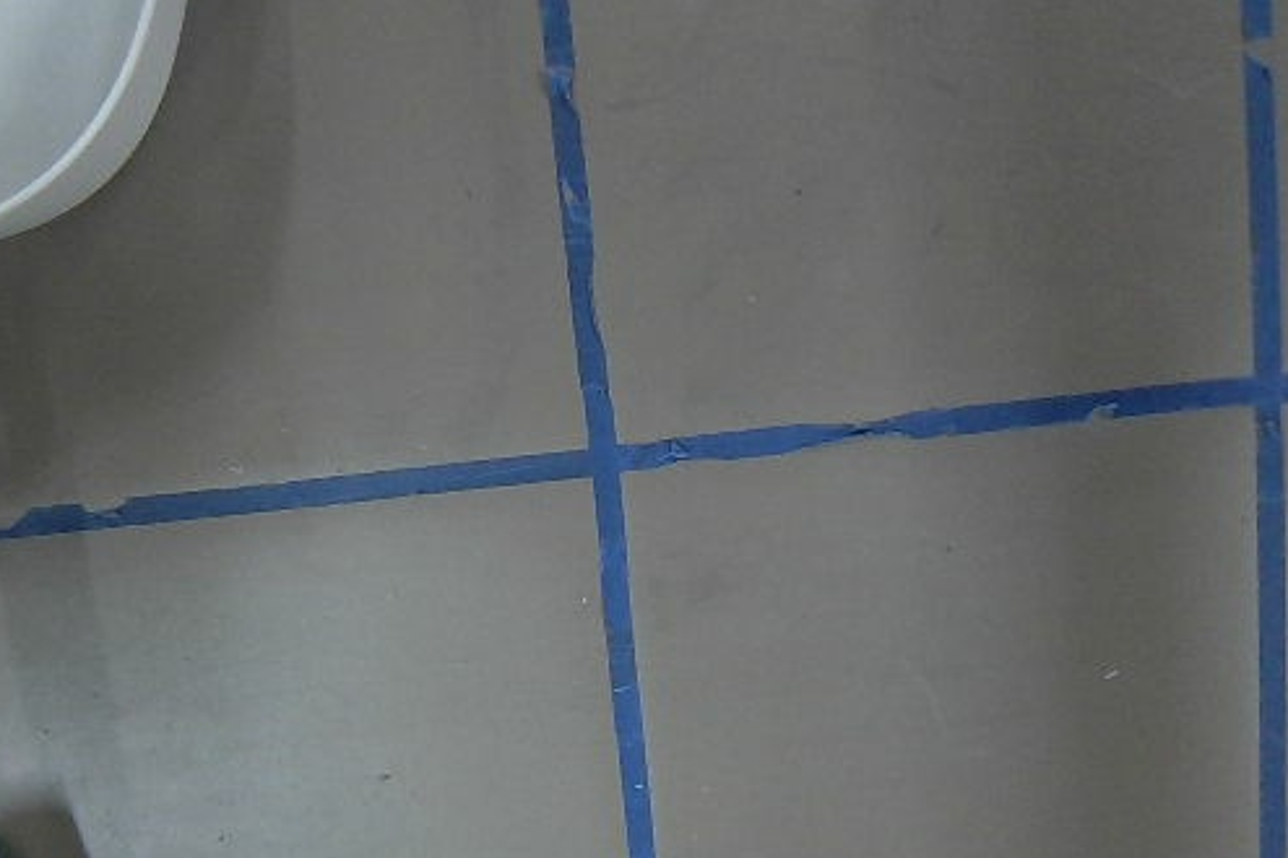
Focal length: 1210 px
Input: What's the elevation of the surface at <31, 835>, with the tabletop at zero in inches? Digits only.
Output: 0.0
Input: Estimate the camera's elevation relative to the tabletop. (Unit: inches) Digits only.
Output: 17.2
